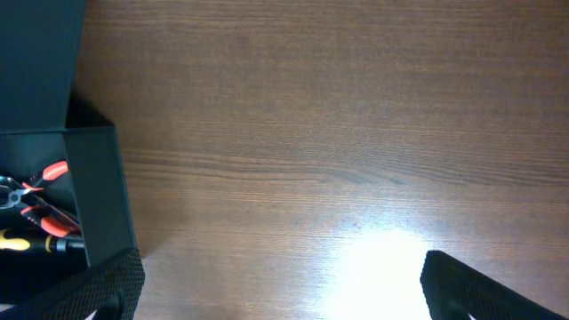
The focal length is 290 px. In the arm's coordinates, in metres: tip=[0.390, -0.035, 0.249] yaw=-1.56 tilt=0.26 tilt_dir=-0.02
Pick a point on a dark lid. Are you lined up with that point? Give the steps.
Dark lid: pixel (40, 23)
Where the gripper would land: (281, 151)
Offset right in the image ≈ -0.247 m
Offset up in the image ≈ 0.137 m
Image right, in the arm's axes = (cos(yaw), sin(yaw)) = (cos(-1.56), sin(-1.56)) = (0.011, -1.000)
Image up, in the arm's axes = (-sin(yaw), cos(yaw)) = (1.000, 0.011)
Move = offset right · image right + offset up · image up = -0.247 · (0.011, -1.000) + 0.137 · (1.000, 0.011) = (0.134, 0.249) m
Target = tip + move = (0.390, -0.035) + (0.134, 0.249) = (0.524, 0.214) m
Distance to move = √(0.134² + 0.249²) = 0.283 m
Lined up (within 0.02 m)? 0.283 ≥ 0.02, so no
